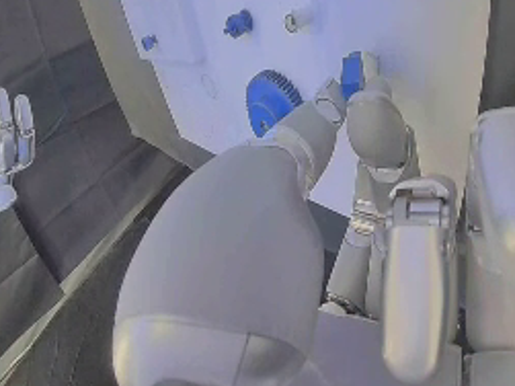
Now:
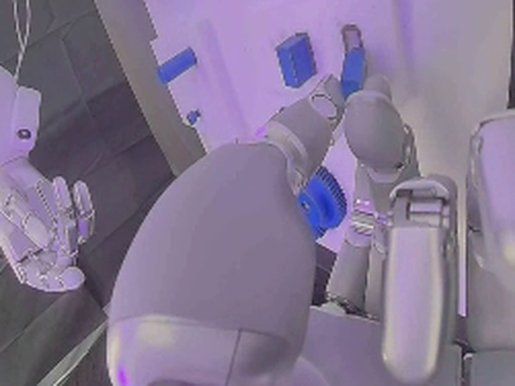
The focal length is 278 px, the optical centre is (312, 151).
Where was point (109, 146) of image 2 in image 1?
[70, 109]
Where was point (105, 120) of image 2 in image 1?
[67, 81]
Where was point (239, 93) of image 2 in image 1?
[197, 4]
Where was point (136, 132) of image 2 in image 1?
[99, 96]
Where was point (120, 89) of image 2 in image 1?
[84, 49]
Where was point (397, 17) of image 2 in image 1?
out of view
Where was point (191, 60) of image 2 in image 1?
out of view
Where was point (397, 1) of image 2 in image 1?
out of view
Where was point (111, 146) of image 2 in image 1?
[73, 109]
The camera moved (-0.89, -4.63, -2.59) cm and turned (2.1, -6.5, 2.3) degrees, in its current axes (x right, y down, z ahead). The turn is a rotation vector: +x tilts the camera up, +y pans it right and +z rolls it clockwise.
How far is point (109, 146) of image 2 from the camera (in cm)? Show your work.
Same point in image 1: (70, 109)
Lens distortion: too large to triangulate
Depth by eye ≈ 101.0 cm
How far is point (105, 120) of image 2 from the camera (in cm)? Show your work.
Same point in image 1: (67, 81)
Lens distortion: too large to triangulate
Depth by eye ≈ 97.0 cm
